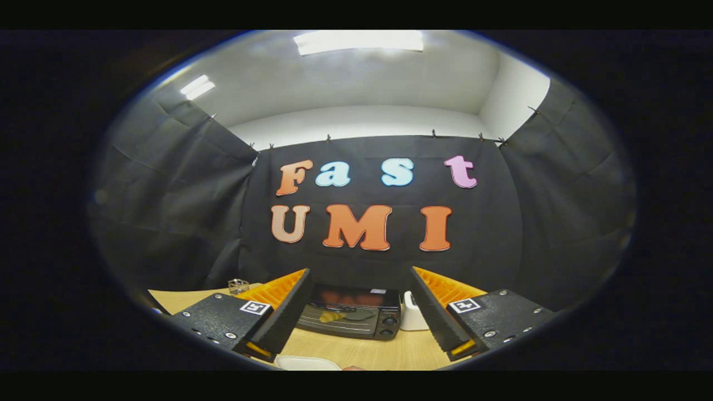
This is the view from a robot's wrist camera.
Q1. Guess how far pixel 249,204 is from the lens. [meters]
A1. The depth is 1.164 m.

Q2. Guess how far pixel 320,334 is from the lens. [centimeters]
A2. The camera is 32.9 cm from pixel 320,334.

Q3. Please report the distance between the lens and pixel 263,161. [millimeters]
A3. Roughly 1308 mm from the viewpoint.

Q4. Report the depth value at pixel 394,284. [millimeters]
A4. 830 mm from the camera.

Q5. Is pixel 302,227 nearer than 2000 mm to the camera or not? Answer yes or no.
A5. yes

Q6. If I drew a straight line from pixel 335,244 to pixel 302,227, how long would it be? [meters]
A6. Best guess: 0.243 m.

